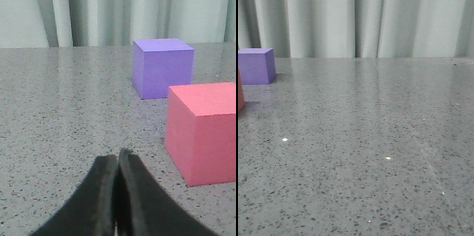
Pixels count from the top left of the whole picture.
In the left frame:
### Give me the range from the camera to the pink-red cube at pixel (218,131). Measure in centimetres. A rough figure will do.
23 centimetres.

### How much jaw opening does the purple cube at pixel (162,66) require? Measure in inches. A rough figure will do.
3 inches.

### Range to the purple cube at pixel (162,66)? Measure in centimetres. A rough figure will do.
39 centimetres.

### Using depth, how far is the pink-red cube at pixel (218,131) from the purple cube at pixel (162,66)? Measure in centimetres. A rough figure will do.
17 centimetres.

